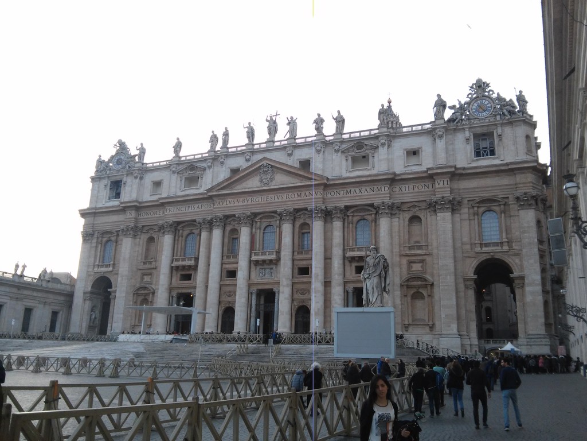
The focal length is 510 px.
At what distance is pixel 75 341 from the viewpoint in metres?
44.2

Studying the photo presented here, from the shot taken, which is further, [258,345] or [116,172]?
[116,172]

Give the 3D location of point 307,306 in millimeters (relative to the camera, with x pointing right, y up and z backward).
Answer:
(1256, -7717, -45781)

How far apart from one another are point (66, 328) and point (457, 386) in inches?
2220

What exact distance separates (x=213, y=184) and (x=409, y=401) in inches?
1603

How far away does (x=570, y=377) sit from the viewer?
2836 cm

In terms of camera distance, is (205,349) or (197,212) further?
(197,212)

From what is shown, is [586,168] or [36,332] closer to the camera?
[586,168]

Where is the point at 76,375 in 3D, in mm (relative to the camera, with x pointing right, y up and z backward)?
(-10935, -7815, -25797)

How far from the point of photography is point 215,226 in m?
50.4

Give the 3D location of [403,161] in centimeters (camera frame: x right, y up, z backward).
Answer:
(990, 530, -4616)

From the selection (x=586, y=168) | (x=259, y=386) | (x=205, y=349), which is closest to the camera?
(x=259, y=386)

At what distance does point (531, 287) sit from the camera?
3938cm

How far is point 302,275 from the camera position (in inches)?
1838

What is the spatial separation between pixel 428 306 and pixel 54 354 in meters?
29.1

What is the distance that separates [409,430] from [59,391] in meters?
7.75

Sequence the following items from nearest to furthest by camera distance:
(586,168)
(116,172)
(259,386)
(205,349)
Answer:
(259,386) < (586,168) < (205,349) < (116,172)

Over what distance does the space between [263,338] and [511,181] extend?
2395 cm

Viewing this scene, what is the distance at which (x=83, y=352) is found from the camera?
124 ft

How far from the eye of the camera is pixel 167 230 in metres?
52.8

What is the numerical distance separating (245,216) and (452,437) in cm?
3955

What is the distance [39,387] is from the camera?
32.6 feet

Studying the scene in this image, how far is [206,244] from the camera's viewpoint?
50.7 metres
